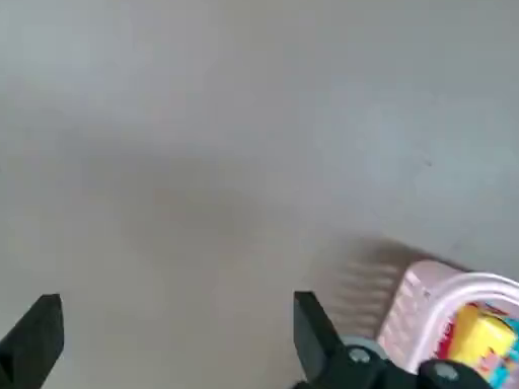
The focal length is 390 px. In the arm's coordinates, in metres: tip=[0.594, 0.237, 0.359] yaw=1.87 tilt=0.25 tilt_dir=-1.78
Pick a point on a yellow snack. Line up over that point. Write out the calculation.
Yellow snack: at (484, 338)
Where the gripper would land: (257, 201)
Gap right in the picture ≈ 0.217 m
Gap up in the picture ≈ -0.116 m
Picture right, in the arm's axes = (cos(yaw), sin(yaw)) = (cos(1.87), sin(1.87)) = (-0.295, 0.956)
Picture up, in the arm's axes = (-sin(yaw), cos(yaw)) = (-0.956, -0.295)
Move = gap right × picture right + gap up × picture up = 0.217 × (-0.295, 0.956) + (-0.116) × (-0.956, -0.295) = (0.047, 0.242) m
Target = tip + move = (0.594, 0.237) + (0.047, 0.242) = (0.641, 0.479) m
Length of the move = √(0.047² + 0.242²) = 0.247 m
Lined up to begin with (within 0.02 m)? 0.247 ≥ 0.02, so no
